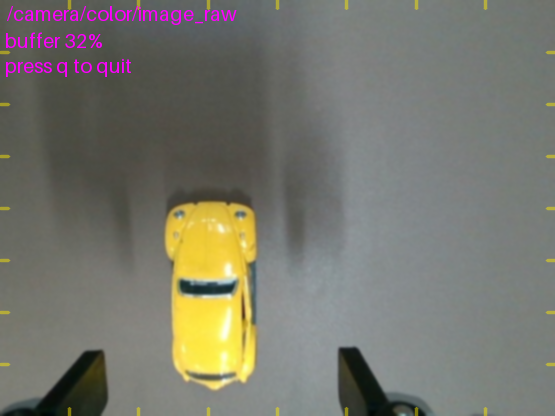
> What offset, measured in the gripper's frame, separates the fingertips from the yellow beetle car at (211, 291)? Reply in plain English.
Approximately 0.2 inches to the left, 0.8 inches up and 0.7 inches forward.
